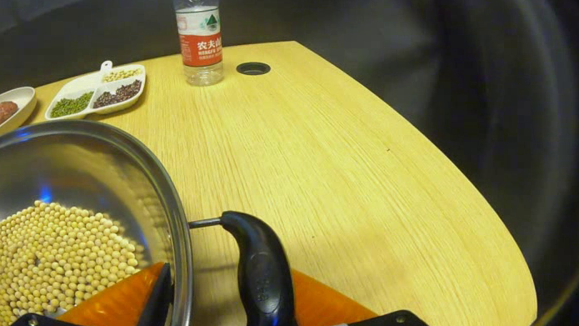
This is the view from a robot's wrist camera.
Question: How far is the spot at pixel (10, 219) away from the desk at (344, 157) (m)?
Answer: 0.336 m.

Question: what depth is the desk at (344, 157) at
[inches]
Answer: 10.0 in.

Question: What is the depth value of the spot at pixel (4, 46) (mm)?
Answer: 245 mm.

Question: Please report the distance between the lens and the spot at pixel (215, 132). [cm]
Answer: 27.2 cm.

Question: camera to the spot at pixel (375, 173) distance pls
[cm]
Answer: 24.1 cm.

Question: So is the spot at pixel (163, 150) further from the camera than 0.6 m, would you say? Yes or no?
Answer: No.

